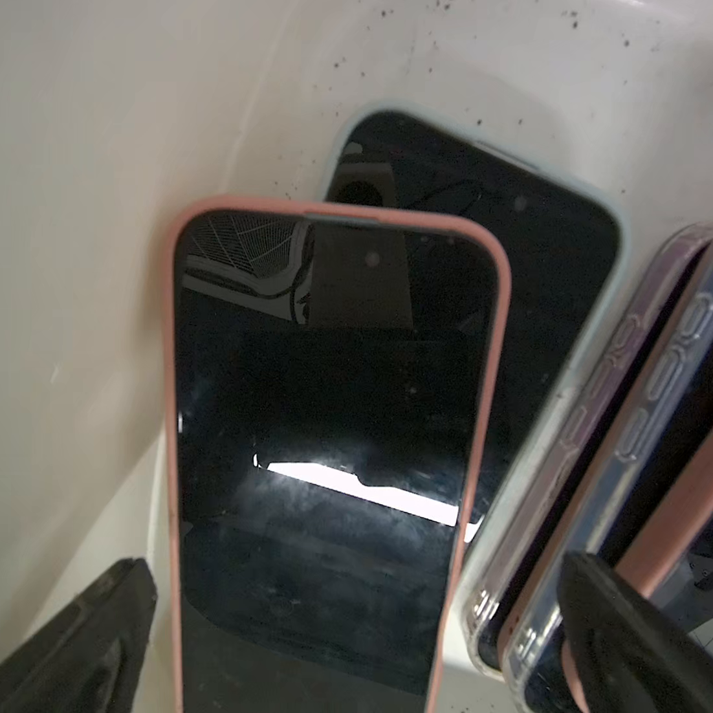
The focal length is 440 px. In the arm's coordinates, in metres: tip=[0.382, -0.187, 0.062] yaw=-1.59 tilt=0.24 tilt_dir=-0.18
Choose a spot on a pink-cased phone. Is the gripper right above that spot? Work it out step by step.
Pink-cased phone: at (332, 446)
Where the gripper would land: (335, 506)
Gap right in the image ≈ -0.001 m
Gap up in the image ≈ 0.016 m
Image right, in the arm's axes = (cos(yaw), sin(yaw)) = (cos(-1.59), sin(-1.59)) = (-0.019, -1.000)
Image up, in the arm's axes = (-sin(yaw), cos(yaw)) = (1.000, -0.019)
Move = gap right × image right + gap up × image up = -0.001 × (-0.019, -1.000) + 0.016 × (1.000, -0.019) = (0.016, 0.001) m
New position = tip + move = (0.382, -0.187) + (0.016, 0.001) = (0.398, -0.186) m
Distance to move = √(0.016² + 0.001²) = 0.016 m
Lined up (within 0.02 m)? 0.016 < 0.02, so yes
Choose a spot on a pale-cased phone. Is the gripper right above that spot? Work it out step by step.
Pale-cased phone: at (540, 260)
Where the gripper would land: (335, 506)
Gap right in the image ≈ 0.050 m
Gap up in the image ≈ 0.060 m
Image right, in the arm's axes = (cos(yaw), sin(yaw)) = (cos(-1.59), sin(-1.59)) = (-0.019, -1.000)
Image up, in the arm's axes = (-sin(yaw), cos(yaw)) = (1.000, -0.019)
Move = gap right × image right + gap up × image up = 0.050 × (-0.019, -1.000) + 0.060 × (1.000, -0.019) = (0.059, -0.051) m
New position = tip + move = (0.382, -0.187) + (0.059, -0.051) = (0.441, -0.238) m
Distance to move = √(0.059² + (-0.051)²) = 0.078 m
Lined up (within 0.02 m)? 0.078 ≥ 0.02, so no
